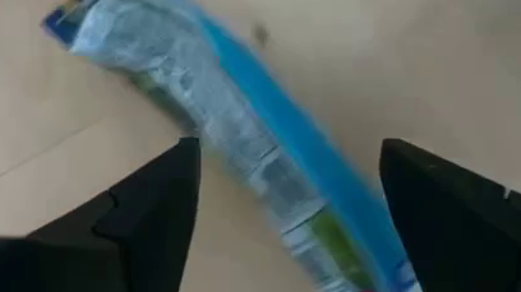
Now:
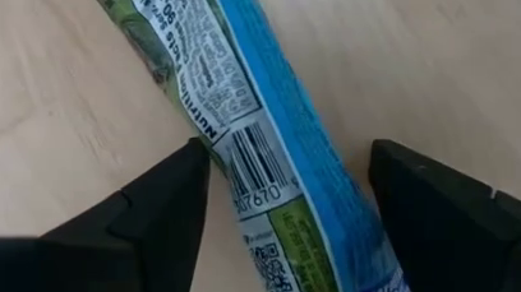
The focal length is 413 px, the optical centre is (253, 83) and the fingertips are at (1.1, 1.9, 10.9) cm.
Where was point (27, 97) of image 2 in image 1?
[83, 114]
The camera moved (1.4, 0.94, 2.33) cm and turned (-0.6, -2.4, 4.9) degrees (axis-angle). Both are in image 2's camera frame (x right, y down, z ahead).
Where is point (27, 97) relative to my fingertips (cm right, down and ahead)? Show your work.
Match in image 1: (83, 114)
Lens distortion: small
Corrected for the turn = (83, 114) rotated by (0.6, 2.4, -4.9) degrees = (106, 123)
Disparity in x = 106 - 27 = 79 px
Pixels from centre = 106 - 253 = -147 px
Depth = (focal length * move right - pixels from centre * move ahead) / disparity = (413 * 1.4 - (-147) * 2.33) / 79 = (578.2 - (-342.51)) / 79 = 920.71 / 79 = 11.7 cm
Right of the camera = (x - centre x) * depth / focal length = (27 - 253) * 11.7 / 413 = -6.4 cm
Down from the camera = (y - centre y) * depth / focal length = (97 - 83) * 11.7 / 413 = 0.4 cm
From the fingertips = (right, down, depth) - fingertips = (-6.4, 0.4, 11.7) - (1.1, 1.9, 10.9) = (-7.5, -1.5, 0.8) cm
Between the fingers? no
